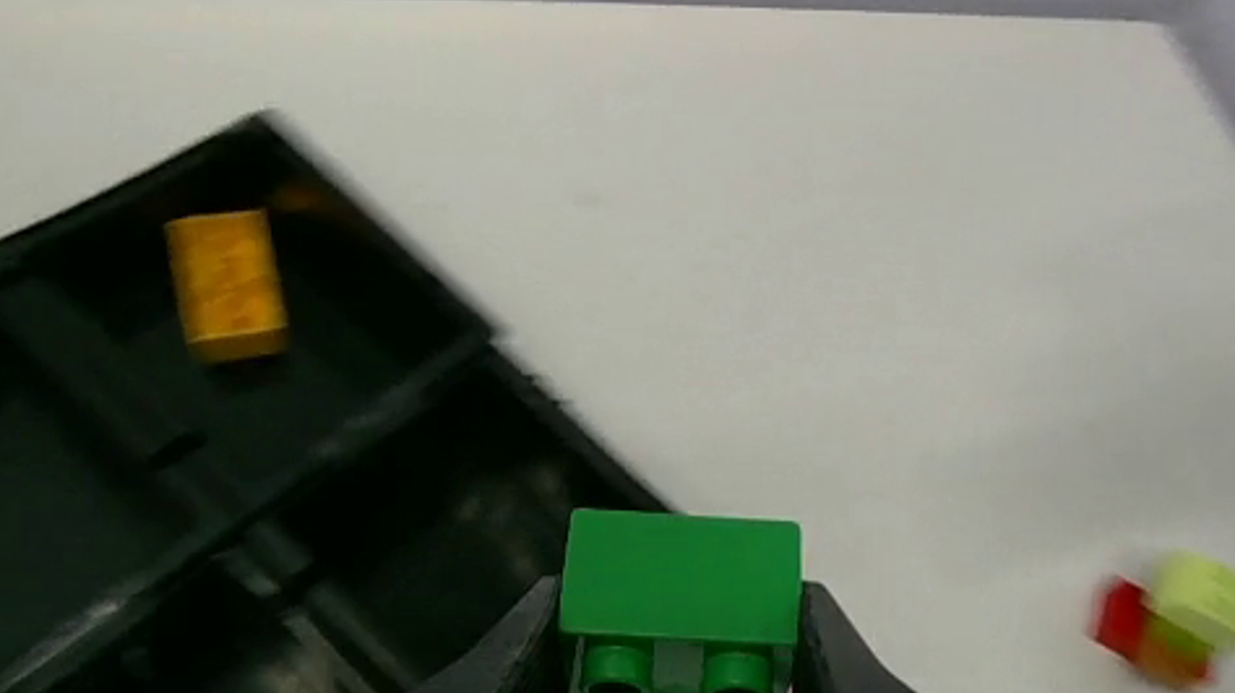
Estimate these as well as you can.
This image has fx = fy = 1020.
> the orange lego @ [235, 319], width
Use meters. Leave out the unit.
0.040
